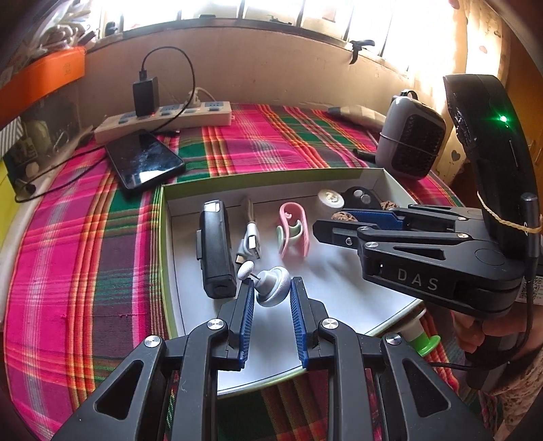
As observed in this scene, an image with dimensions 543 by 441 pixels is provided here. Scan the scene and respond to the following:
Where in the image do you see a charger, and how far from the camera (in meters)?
[146, 97], 0.247 meters

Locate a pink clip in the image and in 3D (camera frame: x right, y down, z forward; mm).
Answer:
(294, 231), at (18, 0, 162)

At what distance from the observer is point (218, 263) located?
11.9 cm

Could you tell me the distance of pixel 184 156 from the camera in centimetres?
23.5

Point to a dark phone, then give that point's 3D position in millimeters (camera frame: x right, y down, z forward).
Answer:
(144, 159), at (-153, -86, 210)

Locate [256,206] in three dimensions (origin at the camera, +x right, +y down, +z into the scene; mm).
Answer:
(-14, -22, 192)

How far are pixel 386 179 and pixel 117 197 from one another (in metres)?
0.307

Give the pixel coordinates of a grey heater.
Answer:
(409,141)

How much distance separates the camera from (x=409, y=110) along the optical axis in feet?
0.678

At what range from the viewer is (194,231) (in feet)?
0.536

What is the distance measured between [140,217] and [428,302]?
281 millimetres

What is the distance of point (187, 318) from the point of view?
0.117 meters

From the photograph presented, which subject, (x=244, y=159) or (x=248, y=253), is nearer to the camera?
(x=248, y=253)

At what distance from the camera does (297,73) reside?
16.23 inches

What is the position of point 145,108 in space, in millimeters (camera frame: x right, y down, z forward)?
(-213, -207, 263)

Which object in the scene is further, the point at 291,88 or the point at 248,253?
the point at 291,88

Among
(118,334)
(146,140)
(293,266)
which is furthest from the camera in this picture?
(146,140)

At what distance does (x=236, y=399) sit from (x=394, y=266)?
11.2 centimetres

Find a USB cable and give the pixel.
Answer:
(249, 237)

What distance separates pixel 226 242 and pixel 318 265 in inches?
2.98

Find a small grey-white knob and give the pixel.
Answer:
[272, 283]

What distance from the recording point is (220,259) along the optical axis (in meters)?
0.121

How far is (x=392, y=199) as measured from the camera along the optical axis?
8.62 inches
